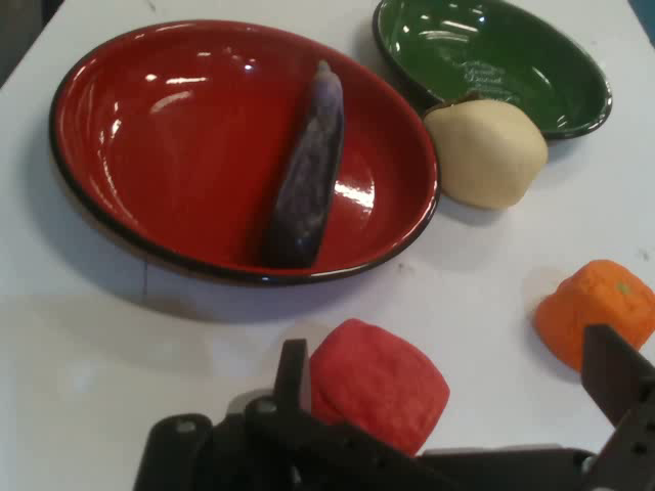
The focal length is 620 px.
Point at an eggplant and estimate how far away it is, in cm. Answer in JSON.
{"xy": [308, 174], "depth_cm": 37.7}
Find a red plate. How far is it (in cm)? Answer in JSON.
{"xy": [144, 134], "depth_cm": 41.1}
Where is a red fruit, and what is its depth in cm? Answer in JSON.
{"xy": [379, 384], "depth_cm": 26.4}
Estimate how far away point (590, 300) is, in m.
0.36
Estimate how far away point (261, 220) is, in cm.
39.0
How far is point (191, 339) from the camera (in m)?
0.33
